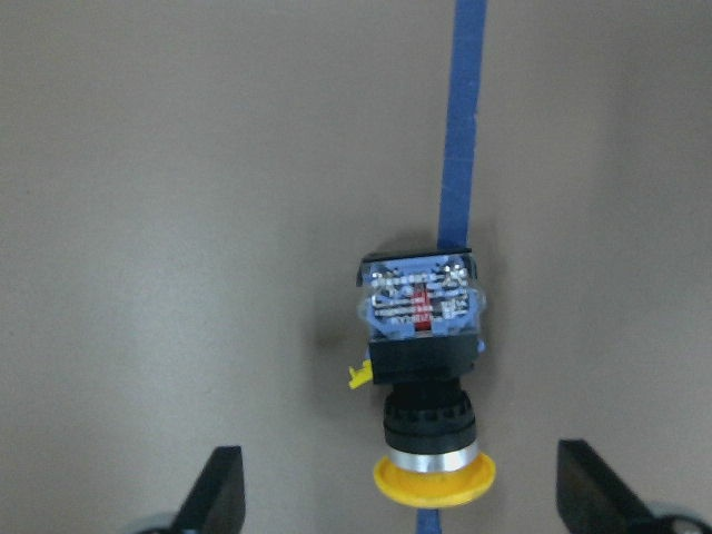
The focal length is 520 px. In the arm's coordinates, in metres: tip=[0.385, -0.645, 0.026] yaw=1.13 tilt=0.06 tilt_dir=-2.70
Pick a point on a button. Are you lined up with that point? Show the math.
Button: pixel (424, 367)
Going straight down, the gripper lands at: (396, 454)
Error right in the picture ≈ 0.009 m
Error up in the picture ≈ 0.028 m
Picture right, in the arm's axes = (cos(yaw), sin(yaw)) = (cos(1.13), sin(1.13)) = (0.427, 0.904)
Picture up, in the arm's axes = (-sin(yaw), cos(yaw)) = (-0.904, 0.427)
Move = error right × picture right + error up × picture up = 0.009 × (0.427, 0.904) + 0.028 × (-0.904, 0.427) = (-0.021, 0.020) m
Goal = tip + move = (0.385, -0.645) + (-0.021, 0.020) = (0.364, -0.625) m
Distance to move = √((-0.021)² + 0.020²) = 0.029 m
Lined up (within 0.02 m)? 0.029 ≥ 0.02, so no
